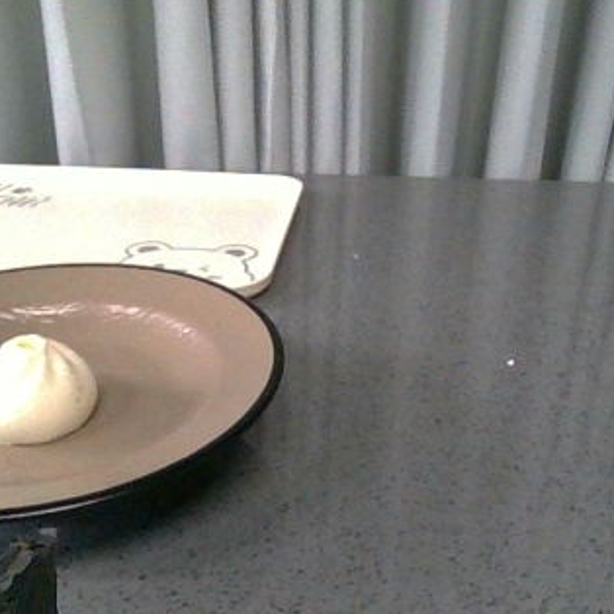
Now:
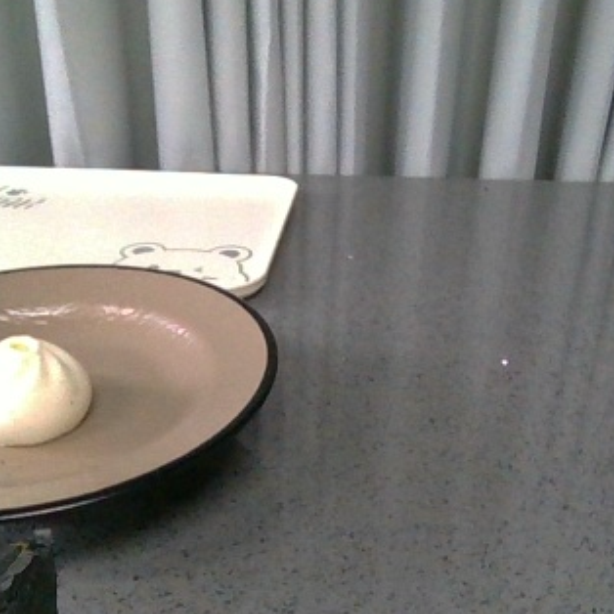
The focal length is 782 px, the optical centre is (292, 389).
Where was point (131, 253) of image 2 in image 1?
[137, 252]
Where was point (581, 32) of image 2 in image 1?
[588, 32]
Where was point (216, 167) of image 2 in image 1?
[221, 165]
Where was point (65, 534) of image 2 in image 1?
[71, 533]
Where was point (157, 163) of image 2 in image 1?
[162, 162]
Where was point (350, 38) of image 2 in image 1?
[356, 37]
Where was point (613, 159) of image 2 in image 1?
out of view
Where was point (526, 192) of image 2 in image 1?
[533, 193]
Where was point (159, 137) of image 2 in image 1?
[164, 136]
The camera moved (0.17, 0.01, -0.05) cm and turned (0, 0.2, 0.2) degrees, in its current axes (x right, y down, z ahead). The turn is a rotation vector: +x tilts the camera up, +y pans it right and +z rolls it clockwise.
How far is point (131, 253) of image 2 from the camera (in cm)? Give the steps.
Match in image 1: (137, 252)
Lens distortion: small
Corrected for the turn = (137, 252) rotated by (0, -0.2, -0.2) degrees = (134, 252)
Disparity in x = 134 - 131 = 3 px, too small to triangulate
Depth by eye ≈ 60.0 cm
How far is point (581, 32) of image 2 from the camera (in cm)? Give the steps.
Match in image 1: (588, 32)
Lens distortion: small
Corrected for the turn = (588, 32) rotated by (0, -0.2, -0.2) degrees = (584, 31)
Disparity in x = 584 - 581 = 3 px, too small to triangulate
Depth by eye ≈ 73.4 cm
